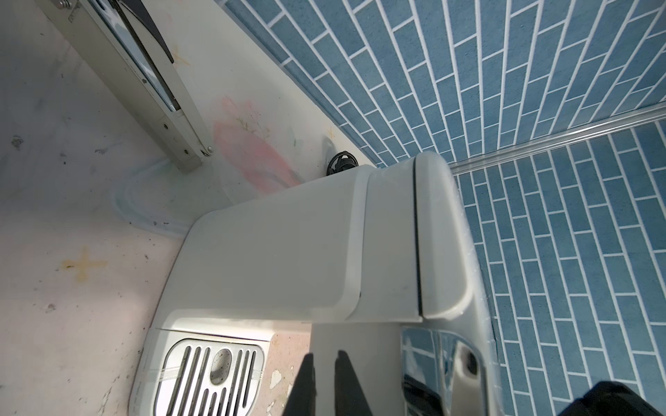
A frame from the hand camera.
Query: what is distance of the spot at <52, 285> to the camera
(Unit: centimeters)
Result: About 15.8 cm.
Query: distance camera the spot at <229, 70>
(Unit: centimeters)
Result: About 31.2 cm.
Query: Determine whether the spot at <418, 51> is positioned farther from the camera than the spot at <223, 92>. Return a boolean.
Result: True
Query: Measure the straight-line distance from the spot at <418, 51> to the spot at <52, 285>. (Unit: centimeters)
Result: About 55.0 cm.
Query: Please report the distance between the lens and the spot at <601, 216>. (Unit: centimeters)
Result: About 62.0 cm.
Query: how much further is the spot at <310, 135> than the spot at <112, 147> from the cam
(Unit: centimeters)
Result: About 25.7 cm.
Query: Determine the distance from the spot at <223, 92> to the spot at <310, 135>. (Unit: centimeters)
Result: About 18.6 cm.
